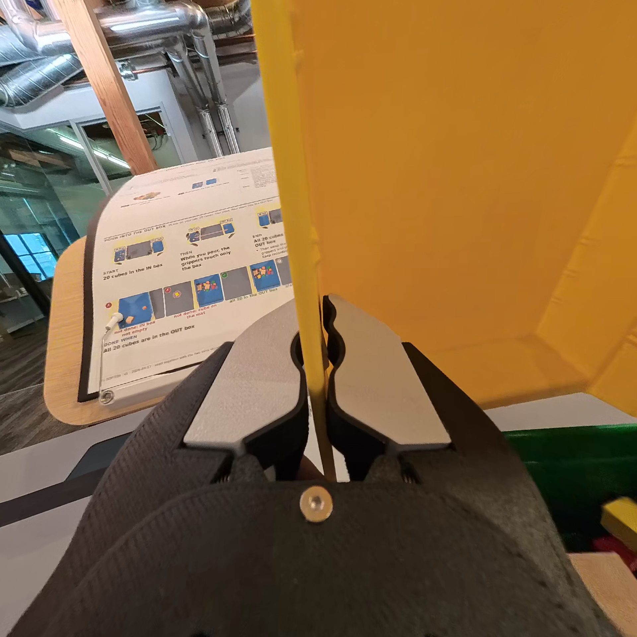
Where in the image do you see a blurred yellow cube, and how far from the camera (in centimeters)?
(617,520), 20.2 centimeters

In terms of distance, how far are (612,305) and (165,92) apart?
4.238 m

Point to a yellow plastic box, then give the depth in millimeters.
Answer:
(465, 172), 143 millimeters

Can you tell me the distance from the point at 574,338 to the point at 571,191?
0.100 metres

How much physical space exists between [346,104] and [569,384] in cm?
22.1

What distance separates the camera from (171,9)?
2.035m

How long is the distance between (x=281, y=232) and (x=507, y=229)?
23.8 centimetres

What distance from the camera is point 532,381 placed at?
18.1cm

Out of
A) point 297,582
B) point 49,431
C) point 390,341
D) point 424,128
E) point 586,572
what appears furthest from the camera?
point 49,431

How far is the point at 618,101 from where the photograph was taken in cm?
13.4

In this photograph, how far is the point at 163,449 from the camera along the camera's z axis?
0.062 metres

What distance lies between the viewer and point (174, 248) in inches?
12.74

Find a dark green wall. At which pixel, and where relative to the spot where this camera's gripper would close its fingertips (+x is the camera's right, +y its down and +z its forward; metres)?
[568,458], offset (0.206, 0.126, 0.077)

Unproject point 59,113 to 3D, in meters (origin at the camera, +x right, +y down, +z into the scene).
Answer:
(-2.775, -2.192, 2.864)

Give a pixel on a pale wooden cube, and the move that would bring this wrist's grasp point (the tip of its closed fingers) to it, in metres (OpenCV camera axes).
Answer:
[606, 593], offset (0.175, 0.177, 0.020)

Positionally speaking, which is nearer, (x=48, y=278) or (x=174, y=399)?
(x=174, y=399)

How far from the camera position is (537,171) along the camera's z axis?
0.147 meters

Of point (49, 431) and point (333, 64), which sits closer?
point (333, 64)

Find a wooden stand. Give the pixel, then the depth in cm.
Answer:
[65,344], 28.2 cm

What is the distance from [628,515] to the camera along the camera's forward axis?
0.202 metres

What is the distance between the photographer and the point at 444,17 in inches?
4.38

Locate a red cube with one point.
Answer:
(610, 548)

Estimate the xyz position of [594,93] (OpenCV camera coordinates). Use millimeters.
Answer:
(135, -111, 131)
